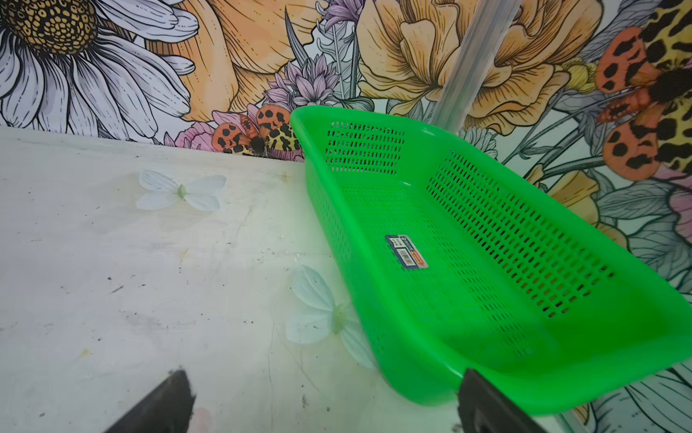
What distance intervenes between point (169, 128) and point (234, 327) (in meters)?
0.349

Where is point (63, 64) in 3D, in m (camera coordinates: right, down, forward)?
(-0.375, -0.188, 0.340)

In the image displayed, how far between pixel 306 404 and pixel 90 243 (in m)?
0.238

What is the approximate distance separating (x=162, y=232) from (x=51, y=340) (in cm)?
11.7

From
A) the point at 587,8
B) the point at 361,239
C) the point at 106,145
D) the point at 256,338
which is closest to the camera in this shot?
the point at 361,239

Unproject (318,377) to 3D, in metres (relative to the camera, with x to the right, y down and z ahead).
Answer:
(-0.022, 0.114, 0.199)

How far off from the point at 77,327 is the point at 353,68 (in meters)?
0.434

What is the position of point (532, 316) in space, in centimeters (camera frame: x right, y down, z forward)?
(19.8, 10.1, 30.4)

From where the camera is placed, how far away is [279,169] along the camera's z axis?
0.424 meters

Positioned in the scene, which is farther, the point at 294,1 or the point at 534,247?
the point at 294,1

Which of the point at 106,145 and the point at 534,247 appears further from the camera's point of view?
the point at 106,145

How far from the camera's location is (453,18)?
0.427 meters

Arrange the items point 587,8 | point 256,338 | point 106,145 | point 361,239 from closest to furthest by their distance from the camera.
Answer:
point 361,239 < point 256,338 < point 587,8 < point 106,145

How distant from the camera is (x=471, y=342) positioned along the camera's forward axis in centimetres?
26.0

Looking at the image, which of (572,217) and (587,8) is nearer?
(572,217)

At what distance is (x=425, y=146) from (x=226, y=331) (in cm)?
37.9

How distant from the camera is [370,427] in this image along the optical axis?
18.4 centimetres

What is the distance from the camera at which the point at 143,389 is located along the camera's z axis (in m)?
0.161

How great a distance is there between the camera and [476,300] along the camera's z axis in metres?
0.303

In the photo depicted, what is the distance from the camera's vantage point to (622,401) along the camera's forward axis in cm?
25.9

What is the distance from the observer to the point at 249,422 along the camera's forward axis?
0.165 m

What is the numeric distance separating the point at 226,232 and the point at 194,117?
22.9 centimetres

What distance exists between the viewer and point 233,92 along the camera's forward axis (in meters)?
0.408
